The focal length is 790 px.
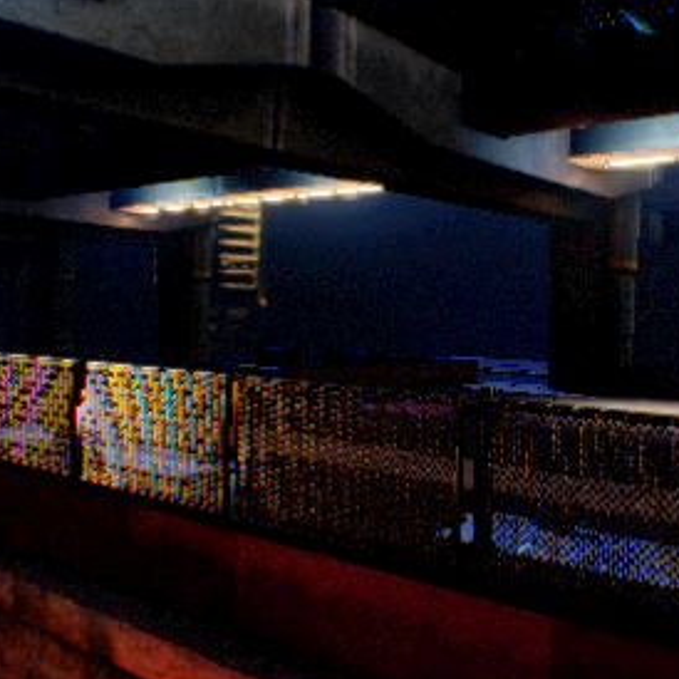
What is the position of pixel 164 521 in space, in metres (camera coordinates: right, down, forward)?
(-1.45, 1.61, 7.72)

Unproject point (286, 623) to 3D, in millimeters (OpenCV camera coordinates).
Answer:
(-335, 2194, 6511)

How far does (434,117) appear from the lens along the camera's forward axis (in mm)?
18988

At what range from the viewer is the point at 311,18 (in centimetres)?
1642

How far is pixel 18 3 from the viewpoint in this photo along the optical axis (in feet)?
41.6

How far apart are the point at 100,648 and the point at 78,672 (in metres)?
0.84

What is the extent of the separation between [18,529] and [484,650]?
6325 millimetres

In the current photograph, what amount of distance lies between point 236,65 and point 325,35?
2577 millimetres

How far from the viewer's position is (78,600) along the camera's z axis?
8.05m

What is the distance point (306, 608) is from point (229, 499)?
4.19 feet

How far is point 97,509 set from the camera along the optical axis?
855 cm

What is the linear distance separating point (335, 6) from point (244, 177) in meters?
17.5

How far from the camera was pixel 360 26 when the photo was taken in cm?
1722

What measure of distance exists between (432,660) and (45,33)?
11.2 meters

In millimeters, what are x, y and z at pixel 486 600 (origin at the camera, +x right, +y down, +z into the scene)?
(980, 1675, 5081)

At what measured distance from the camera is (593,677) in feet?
14.8

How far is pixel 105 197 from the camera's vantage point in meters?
42.2

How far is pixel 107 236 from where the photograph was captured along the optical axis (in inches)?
1731
